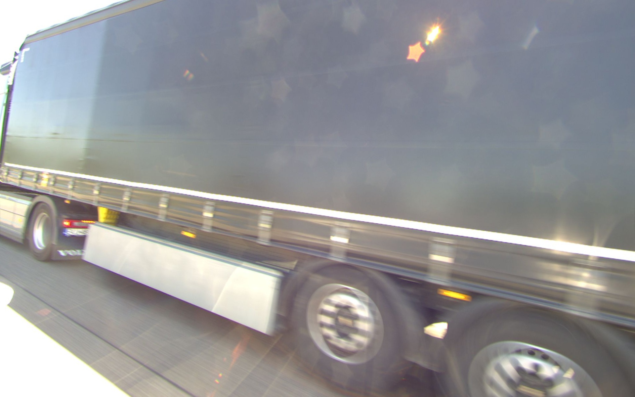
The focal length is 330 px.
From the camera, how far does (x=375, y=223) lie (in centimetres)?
240

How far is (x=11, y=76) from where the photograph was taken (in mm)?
6990

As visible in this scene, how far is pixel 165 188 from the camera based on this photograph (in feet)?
12.6

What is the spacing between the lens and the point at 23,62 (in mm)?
6641

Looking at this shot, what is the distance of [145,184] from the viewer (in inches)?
160

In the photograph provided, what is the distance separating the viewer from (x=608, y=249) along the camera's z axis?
5.65 ft

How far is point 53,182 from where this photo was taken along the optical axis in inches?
214

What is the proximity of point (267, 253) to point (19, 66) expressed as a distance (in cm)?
741

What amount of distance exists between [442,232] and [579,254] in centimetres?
72

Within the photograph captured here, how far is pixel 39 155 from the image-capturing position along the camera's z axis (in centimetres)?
571

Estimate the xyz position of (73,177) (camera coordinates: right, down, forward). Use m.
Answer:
(-3.82, -0.45, 5.09)

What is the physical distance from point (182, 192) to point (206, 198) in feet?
1.31

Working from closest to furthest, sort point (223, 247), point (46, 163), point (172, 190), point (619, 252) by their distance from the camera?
point (619, 252), point (172, 190), point (223, 247), point (46, 163)

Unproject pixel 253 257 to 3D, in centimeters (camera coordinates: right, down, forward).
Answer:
(-77, 56, 379)

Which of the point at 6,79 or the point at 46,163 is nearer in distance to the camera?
the point at 46,163

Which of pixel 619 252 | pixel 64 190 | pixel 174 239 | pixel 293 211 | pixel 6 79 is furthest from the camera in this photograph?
pixel 6 79

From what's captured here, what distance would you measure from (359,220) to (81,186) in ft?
14.8

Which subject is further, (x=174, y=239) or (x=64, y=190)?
(x=64, y=190)

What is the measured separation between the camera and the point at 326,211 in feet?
8.79

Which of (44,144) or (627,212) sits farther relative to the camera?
(44,144)

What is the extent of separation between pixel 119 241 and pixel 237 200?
2.92m

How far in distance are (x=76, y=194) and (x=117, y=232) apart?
86cm

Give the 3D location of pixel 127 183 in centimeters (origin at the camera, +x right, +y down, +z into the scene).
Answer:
(-250, -30, 426)
